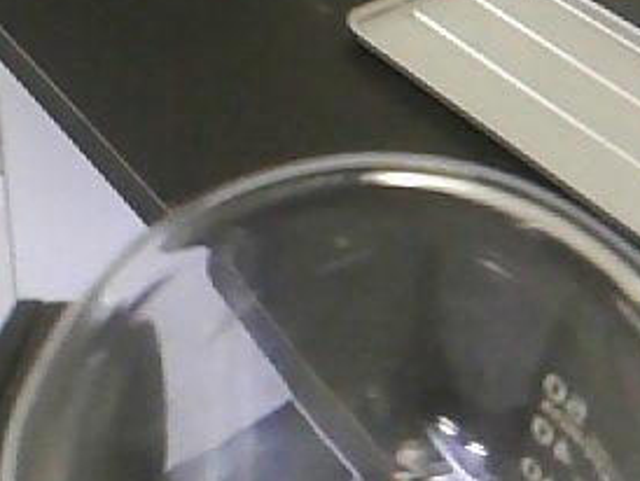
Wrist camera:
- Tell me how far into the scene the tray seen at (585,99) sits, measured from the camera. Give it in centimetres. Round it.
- The camera is 65 cm from the tray seen at (585,99).
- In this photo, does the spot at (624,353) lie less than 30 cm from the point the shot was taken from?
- Yep.
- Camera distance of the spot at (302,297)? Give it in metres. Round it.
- Close to 0.12 m.
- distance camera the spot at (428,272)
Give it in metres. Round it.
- Approximately 0.12 m.
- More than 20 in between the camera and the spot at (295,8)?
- Yep.
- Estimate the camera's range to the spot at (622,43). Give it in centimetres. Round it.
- Close to 70 cm.
